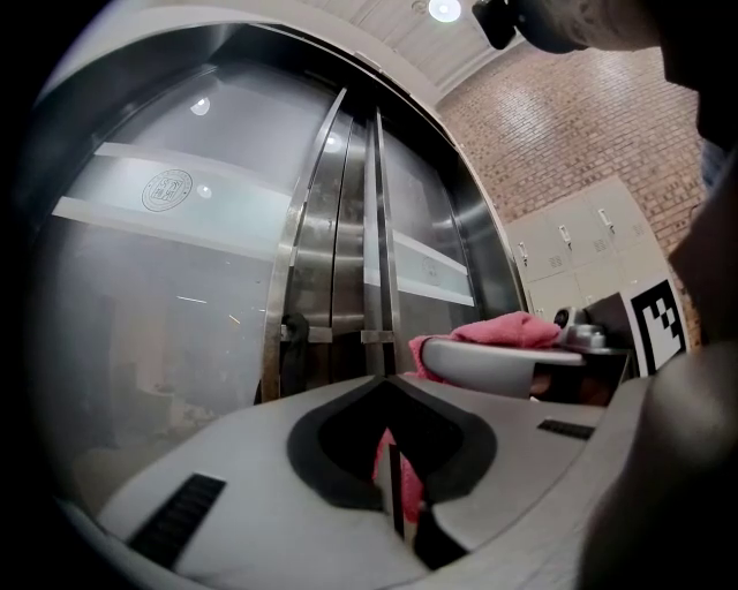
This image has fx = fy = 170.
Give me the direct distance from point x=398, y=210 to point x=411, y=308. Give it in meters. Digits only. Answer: 0.41
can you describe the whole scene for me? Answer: a grey and black gripper fills the bottom of a wide fisheye view, with a bit of pink cloth by it. behind it are glass doors with metal frames and a round emblem on a pale stripe. off to the right there's a brick wall with light-coloured lockers and a black-and-white square marker.
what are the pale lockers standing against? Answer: a brick wall
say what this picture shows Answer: a fisheye view from a gripper with a pink cloth, facing closed glass doors with metal frames.
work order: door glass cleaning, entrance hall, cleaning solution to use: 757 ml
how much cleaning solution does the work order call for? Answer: it calls for 757 ml of cleaning solution.
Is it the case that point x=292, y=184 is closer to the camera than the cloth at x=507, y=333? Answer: No.
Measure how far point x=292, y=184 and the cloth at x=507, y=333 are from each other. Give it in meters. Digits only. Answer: 0.53
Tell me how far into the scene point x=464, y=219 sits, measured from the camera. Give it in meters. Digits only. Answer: 1.03
